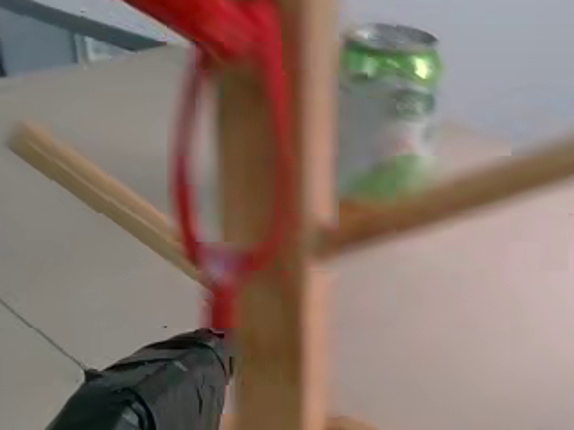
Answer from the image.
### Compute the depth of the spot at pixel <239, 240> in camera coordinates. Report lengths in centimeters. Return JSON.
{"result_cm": 14.8}

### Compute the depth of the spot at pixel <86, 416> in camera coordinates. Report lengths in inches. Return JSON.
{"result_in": 2.8}

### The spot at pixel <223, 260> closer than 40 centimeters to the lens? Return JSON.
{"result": true}

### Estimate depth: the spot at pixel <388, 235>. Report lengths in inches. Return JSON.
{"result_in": 5.8}

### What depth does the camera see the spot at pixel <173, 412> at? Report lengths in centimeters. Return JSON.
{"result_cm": 7.9}

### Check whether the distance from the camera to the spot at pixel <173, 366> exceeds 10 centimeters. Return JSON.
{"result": false}

